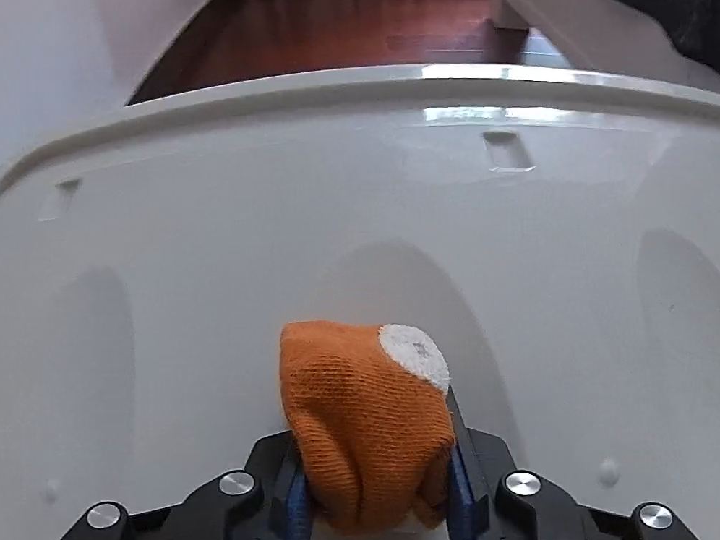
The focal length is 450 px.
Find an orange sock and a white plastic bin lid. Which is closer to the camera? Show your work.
Orange sock: pixel (364, 392), depth ≈ 9.3 cm
White plastic bin lid: pixel (653, 284), depth ≈ 15.0 cm
Comparison: 9.3 < 15.0
Closer to the camera: orange sock
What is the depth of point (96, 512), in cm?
6.3
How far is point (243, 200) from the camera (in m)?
0.18
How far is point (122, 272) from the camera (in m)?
0.16
